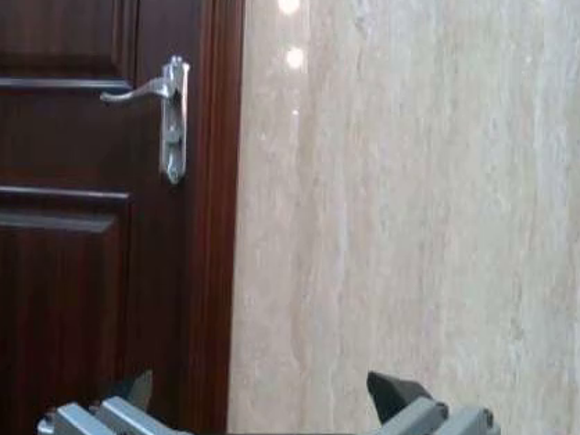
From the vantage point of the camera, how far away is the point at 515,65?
593 mm

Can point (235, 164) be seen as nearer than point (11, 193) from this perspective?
Yes

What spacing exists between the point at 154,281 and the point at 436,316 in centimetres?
40.5

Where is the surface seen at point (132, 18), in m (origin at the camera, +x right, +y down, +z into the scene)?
(-0.248, -0.236, 0.690)

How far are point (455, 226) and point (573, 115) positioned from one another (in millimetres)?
171

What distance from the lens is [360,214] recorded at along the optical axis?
0.587 m

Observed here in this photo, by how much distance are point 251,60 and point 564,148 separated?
1.293ft

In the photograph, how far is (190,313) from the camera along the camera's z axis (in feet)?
1.870

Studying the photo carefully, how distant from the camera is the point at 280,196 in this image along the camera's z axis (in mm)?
586

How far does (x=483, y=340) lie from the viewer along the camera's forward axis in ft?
1.927

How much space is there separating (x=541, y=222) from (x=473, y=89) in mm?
149

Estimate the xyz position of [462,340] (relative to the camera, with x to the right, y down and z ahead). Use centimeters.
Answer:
(21.4, 11.6, 58.7)

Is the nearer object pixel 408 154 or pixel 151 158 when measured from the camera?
pixel 408 154

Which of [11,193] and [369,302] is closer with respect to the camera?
[369,302]

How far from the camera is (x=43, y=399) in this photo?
2.227ft

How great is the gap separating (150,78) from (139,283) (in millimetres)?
242

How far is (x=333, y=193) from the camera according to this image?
1.926 ft

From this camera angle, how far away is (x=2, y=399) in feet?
2.235

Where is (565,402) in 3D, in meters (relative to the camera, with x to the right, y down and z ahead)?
(0.336, 0.172, 0.588)

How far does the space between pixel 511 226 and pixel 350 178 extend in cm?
20.2

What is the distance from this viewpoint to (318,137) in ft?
1.929
